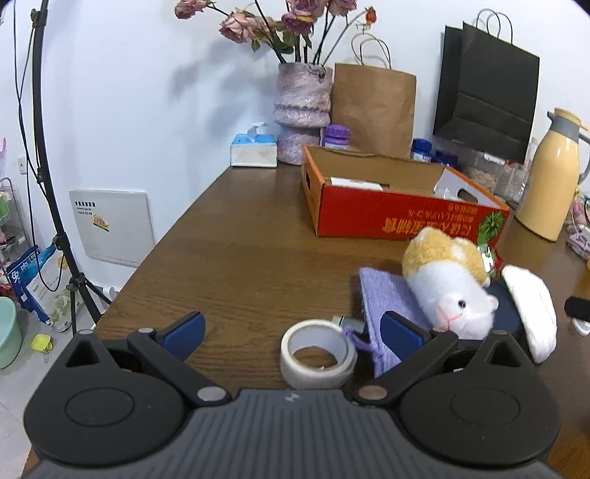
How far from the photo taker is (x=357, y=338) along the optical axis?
0.181m

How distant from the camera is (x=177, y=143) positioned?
728 millimetres

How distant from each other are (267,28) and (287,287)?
55.9 cm

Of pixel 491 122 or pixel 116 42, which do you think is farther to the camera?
pixel 116 42

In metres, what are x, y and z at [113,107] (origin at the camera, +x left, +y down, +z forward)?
(0.578, -0.447, 0.663)

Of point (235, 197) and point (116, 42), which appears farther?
point (116, 42)

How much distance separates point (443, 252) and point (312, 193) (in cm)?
21.0

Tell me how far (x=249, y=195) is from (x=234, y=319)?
27.5 cm

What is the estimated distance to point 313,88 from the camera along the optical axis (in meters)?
0.519

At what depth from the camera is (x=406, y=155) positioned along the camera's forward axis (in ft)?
2.036

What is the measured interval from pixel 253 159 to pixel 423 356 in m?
0.564

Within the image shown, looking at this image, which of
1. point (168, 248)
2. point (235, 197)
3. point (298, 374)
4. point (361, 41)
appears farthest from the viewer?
point (361, 41)

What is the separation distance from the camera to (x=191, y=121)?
691 millimetres

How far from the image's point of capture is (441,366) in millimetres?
76

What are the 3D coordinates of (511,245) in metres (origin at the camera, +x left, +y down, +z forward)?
(-0.408, -0.001, 0.396)

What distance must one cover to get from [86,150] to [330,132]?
2.803 feet

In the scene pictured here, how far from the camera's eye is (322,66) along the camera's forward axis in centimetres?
49.4

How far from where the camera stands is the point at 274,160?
0.585 m

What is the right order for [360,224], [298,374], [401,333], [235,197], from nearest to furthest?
[401,333] < [298,374] < [360,224] < [235,197]

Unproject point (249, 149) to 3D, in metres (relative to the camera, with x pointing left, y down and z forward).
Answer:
(0.095, -0.207, 0.564)

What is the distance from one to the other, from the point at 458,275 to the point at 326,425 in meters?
0.191

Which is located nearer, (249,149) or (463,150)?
(249,149)

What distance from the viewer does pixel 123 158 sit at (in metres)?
0.758
